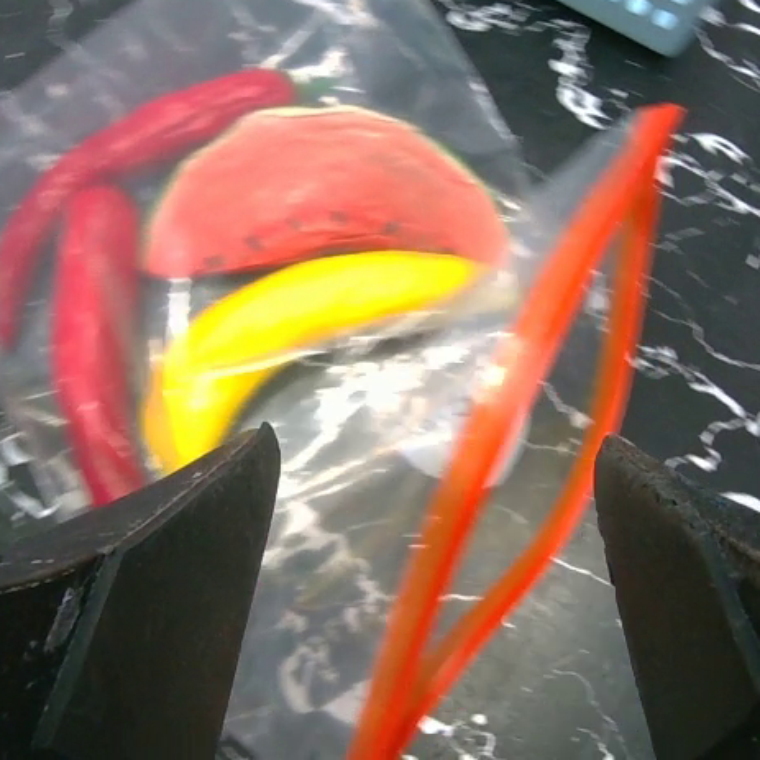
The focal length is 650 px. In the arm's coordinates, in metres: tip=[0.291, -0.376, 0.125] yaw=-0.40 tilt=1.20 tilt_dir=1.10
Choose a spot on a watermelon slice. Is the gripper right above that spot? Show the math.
Watermelon slice: at (299, 184)
Where the gripper would land: (386, 505)
Error right in the picture ~ -0.041 m
Error up in the picture ~ 0.120 m
Picture right, in the arm's axes = (cos(yaw), sin(yaw)) = (cos(-0.40), sin(-0.40)) = (0.921, -0.389)
Picture up, in the arm's axes = (-sin(yaw), cos(yaw)) = (0.389, 0.921)
Move = error right * picture right + error up * picture up = -0.041 * (0.921, -0.389) + 0.120 * (0.389, 0.921) = (0.009, 0.126) m
Target = tip + move = (0.291, -0.376) + (0.009, 0.126) = (0.300, -0.250) m
Distance to move = sqrt(0.009**2 + 0.126**2) = 0.126 m
Lined up (within 0.02 m)? 0.126 >= 0.02, so no
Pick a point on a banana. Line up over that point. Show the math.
Banana: at (317, 301)
Where the gripper would land: (386, 505)
Error right in the picture ~ -0.031 m
Error up in the picture ~ 0.070 m
Picture right, in the arm's axes = (cos(yaw), sin(yaw)) = (cos(-0.40), sin(-0.40)) = (0.921, -0.389)
Picture up, in the arm's axes = (-sin(yaw), cos(yaw)) = (0.389, 0.921)
Move = error right * picture right + error up * picture up = -0.031 * (0.921, -0.389) + 0.070 * (0.389, 0.921) = (-0.001, 0.077) m
Target = tip + move = (0.291, -0.376) + (-0.001, 0.077) = (0.290, -0.299) m
Distance to move = sqrt((-0.001)**2 + 0.077**2) = 0.077 m
Already lined up (within 0.02 m)? 0.077 >= 0.02, so no
